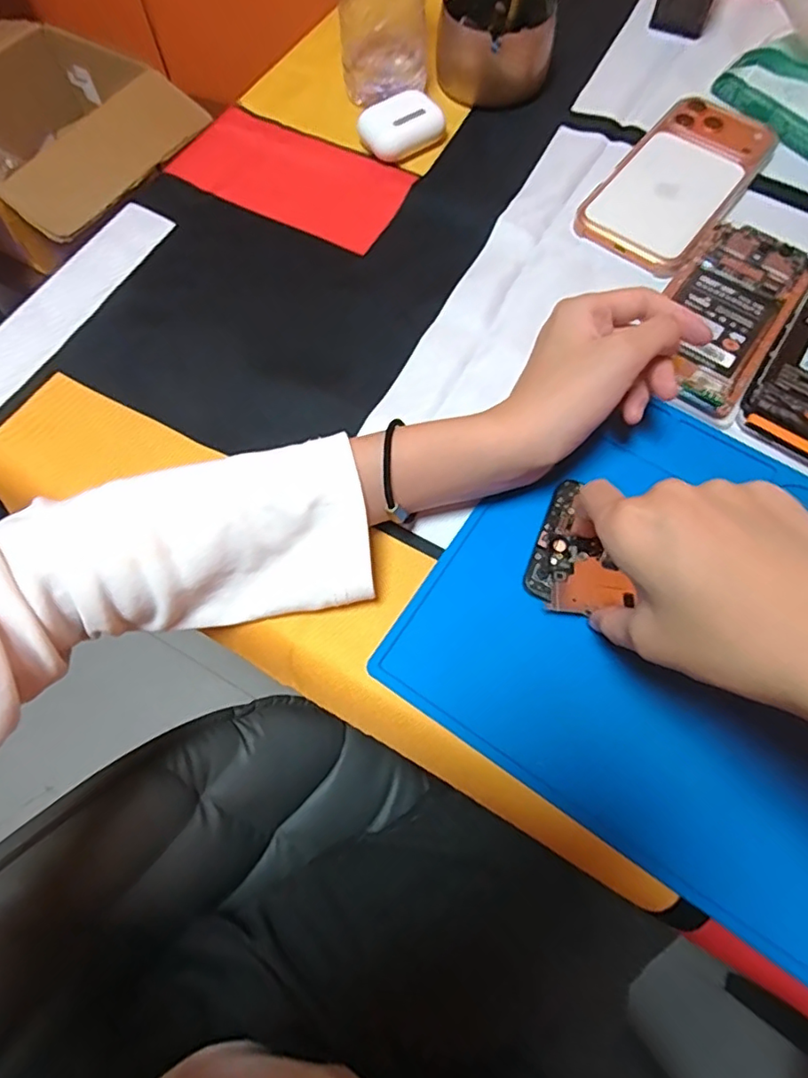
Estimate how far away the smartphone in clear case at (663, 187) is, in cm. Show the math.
Opposite edges: (737, 113), (614, 255)
Actual size: about 13.2 cm
Apparent size = sqrt((737 - 614)^2 + (255 - 113)^2) = 188 px
Focal length: about 570 px
Depth = focal length * actual size / apparent size = 570 * 13.2 / 188 = 40.0 cm
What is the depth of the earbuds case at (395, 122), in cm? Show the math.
Opposite edges: (363, 145), (439, 107)
Actual size: about 6.2 cm
Apparent size = sqrt((439 - 363)^2 + (145 - 107)^2) = 85 px
Depth = focal length * actual size / apparent size = 570 * 6.2 / 85 = 41.6 cm
